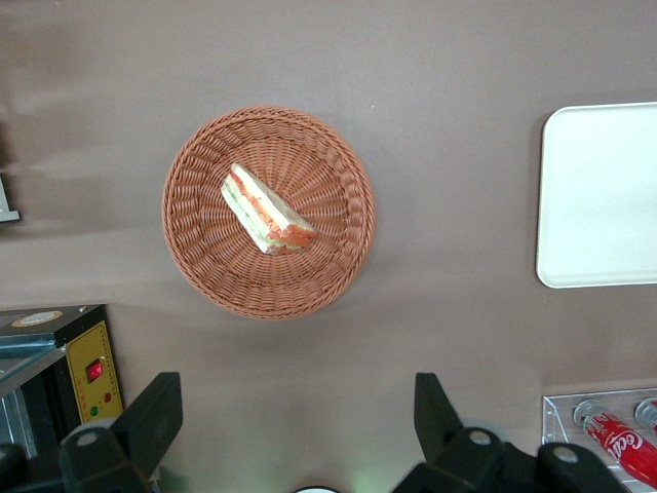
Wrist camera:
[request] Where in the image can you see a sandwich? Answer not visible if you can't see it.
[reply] (x=265, y=211)
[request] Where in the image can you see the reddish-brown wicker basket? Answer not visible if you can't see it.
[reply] (x=206, y=278)
